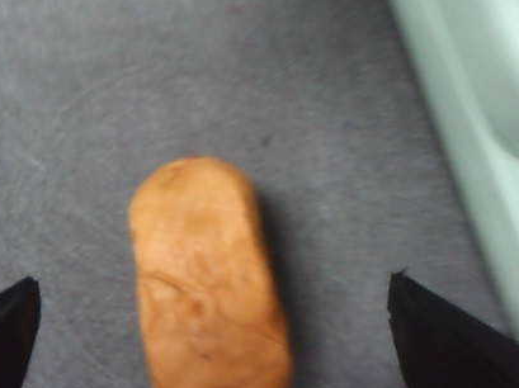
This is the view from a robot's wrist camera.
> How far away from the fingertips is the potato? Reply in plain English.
Distance from the claw tips to the potato is estimated at 7.1 cm.
